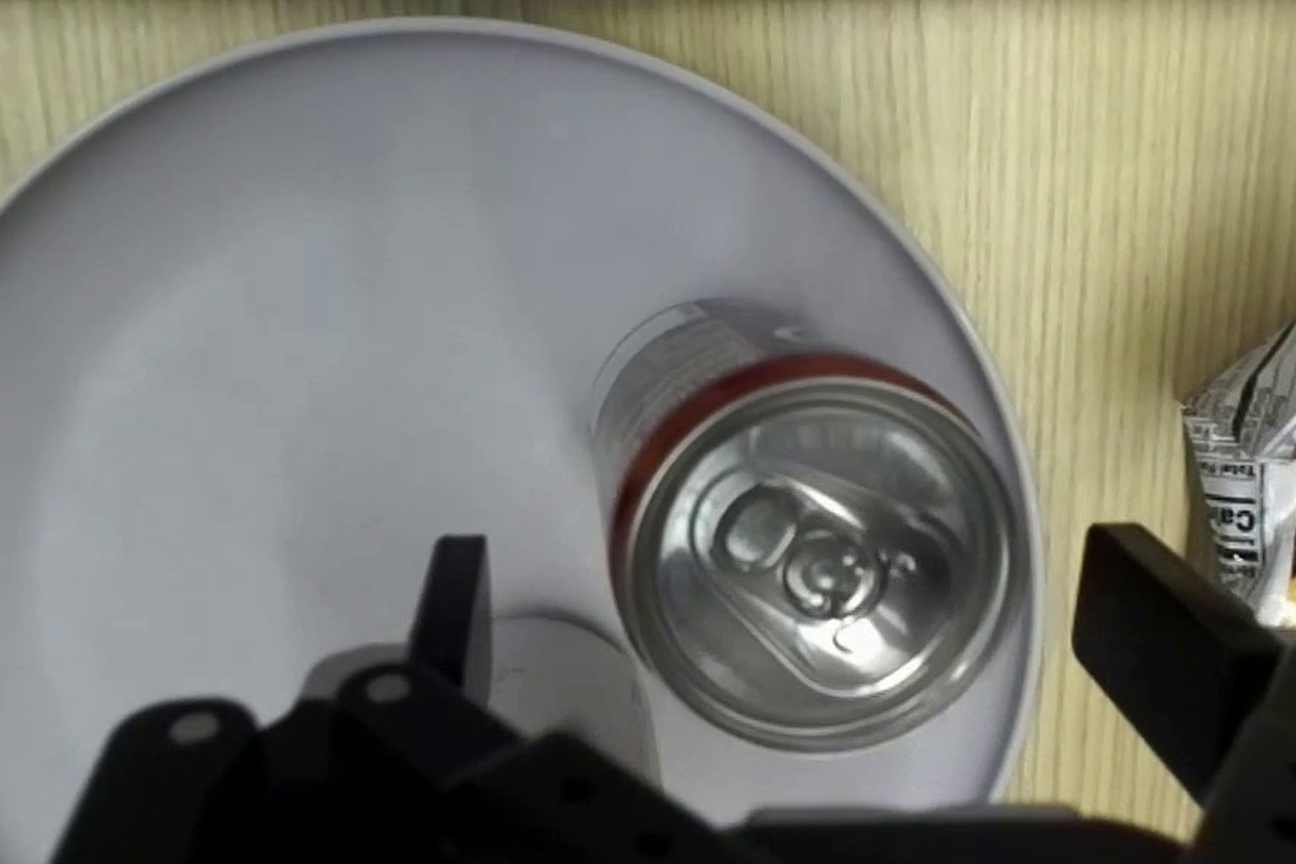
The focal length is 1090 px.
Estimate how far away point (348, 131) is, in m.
0.228
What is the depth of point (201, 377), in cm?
24.5
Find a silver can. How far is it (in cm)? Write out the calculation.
Position in the image: (804, 494)
Edge pixels: (610, 547), (1008, 494)
Span in the image = sqrt((1008 - 610)^2 + (547 - 494)^2) = 402 px
Physical span ≈ 5.3 cm
Depth = focal length * physical span / span in the image = 1090 * 5.3 / 402 = 14.4 cm
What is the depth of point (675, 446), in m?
0.144
